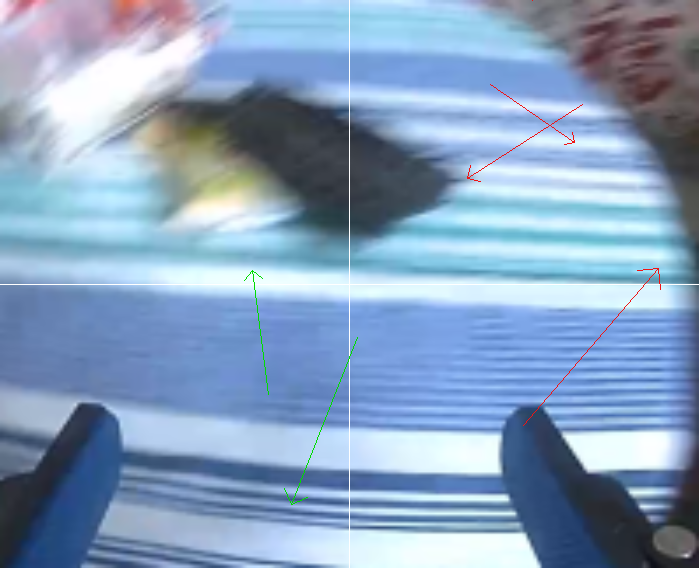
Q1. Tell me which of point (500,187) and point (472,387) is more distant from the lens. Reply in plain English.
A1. Looking at point (500,187) and point (472,387), the one further back is point (500,187).

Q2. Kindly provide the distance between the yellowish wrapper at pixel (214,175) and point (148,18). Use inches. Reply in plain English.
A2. In the real scene, the yellowish wrapper at pixel (214,175) and point (148,18) are separated by 5.2 inches, point to point.

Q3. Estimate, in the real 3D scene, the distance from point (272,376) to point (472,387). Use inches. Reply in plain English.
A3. Going straight from point (272,376) to point (472,387) covers 2.7 inches.

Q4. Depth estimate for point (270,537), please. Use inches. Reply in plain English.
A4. The camera is separated from point (270,537) by 6.9 inches.

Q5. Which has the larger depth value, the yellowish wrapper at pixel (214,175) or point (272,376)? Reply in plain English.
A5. Measured from the camera, the farther of the yellowish wrapper at pixel (214,175) and point (272,376) is the yellowish wrapper at pixel (214,175).

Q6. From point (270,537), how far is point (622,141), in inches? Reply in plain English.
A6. Point (270,537) and point (622,141) sit about 10.6 inches from each other.

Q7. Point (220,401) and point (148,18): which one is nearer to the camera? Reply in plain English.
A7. Between point (220,401) and point (148,18), the lens is nearest to point (220,401).

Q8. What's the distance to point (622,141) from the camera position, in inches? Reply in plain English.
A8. Along the camera's viewing axis, point (622,141) is 12.5 inches out.

